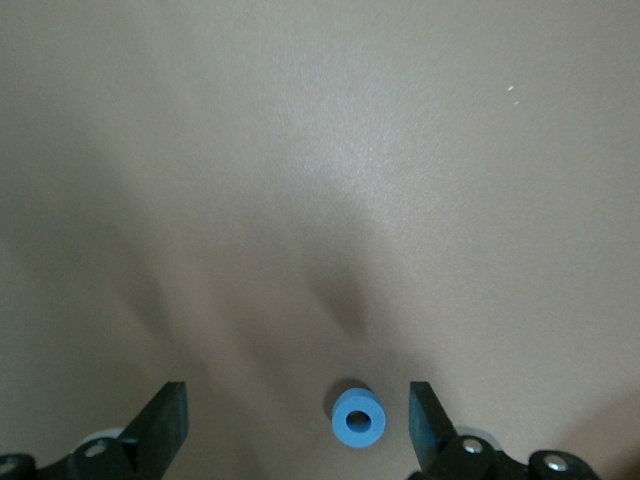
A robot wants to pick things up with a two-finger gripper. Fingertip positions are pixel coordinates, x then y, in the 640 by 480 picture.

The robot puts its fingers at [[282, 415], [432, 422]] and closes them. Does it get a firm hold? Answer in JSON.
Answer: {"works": true}

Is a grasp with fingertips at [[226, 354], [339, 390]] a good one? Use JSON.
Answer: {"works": false, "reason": "finger_hits_object"}

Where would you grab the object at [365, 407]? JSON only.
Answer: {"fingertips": [[311, 421], [405, 407]]}

